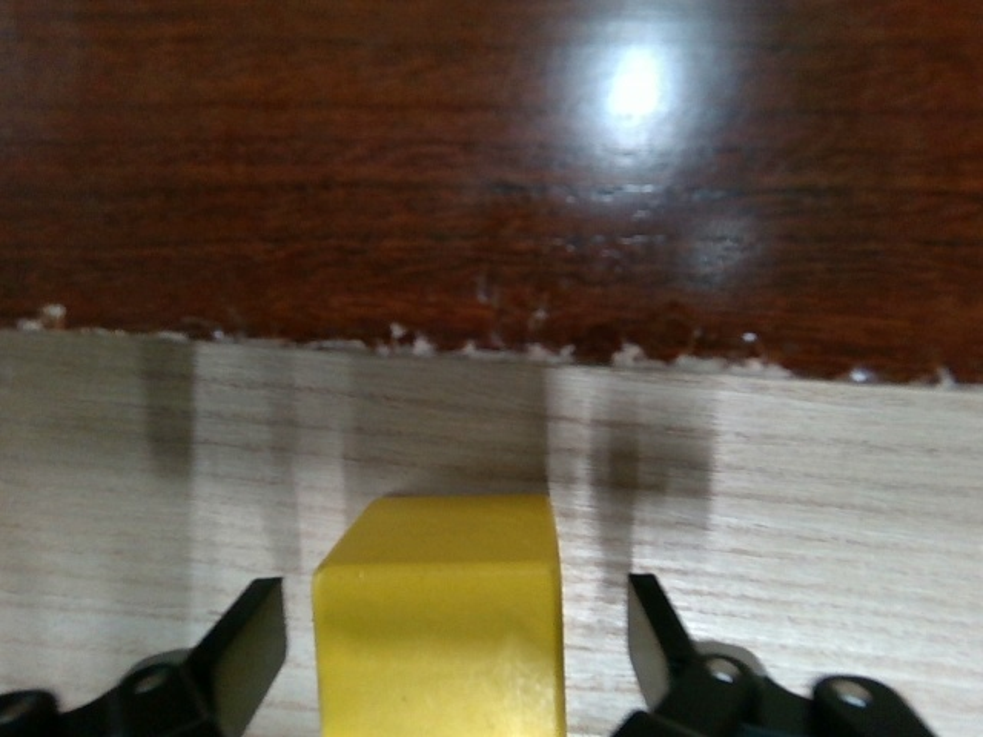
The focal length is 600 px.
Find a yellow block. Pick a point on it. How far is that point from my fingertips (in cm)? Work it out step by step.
Where the fingertips would meet: at (456, 587), depth ~ 16.4 cm
Yellow block: at (438, 621), depth ~ 11.3 cm
Forward = object depth - fingertip depth = 11.3 - 16.4 = -5.1 cm
Right of the fingertips ~ 0.0 cm
Down from the fingertips ~ -1.2 cm
Total distance = sqrt(forward**2 + right**2 + down**2) = sqrt((-5.1)**2 + 0.0**2 + (-1.2)**2) = 5.2 cm
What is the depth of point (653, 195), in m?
0.069
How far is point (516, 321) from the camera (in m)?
0.070
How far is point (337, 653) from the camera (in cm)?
11.4
